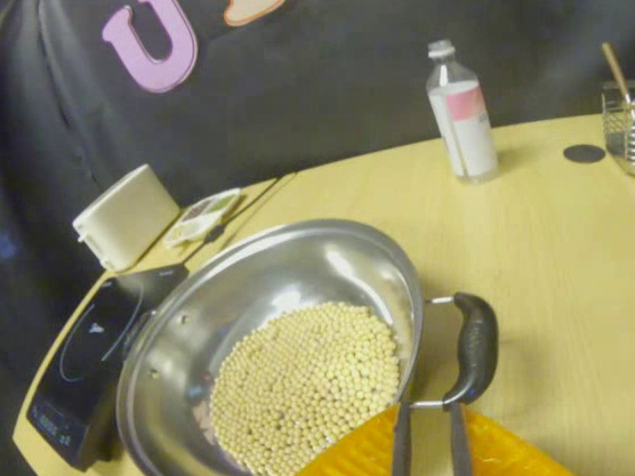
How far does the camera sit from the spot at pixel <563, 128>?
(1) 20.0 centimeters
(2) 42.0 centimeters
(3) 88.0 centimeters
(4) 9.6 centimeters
2
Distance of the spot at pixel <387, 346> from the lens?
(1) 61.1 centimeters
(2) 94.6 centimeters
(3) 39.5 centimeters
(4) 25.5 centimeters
4
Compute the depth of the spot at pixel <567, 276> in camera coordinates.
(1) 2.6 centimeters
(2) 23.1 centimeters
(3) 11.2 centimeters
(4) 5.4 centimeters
2
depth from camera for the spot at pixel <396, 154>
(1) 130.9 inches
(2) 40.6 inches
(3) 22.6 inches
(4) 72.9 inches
3
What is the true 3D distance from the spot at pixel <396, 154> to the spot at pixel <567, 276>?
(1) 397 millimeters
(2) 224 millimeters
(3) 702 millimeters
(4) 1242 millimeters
1
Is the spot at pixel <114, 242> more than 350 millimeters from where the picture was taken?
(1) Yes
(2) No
1
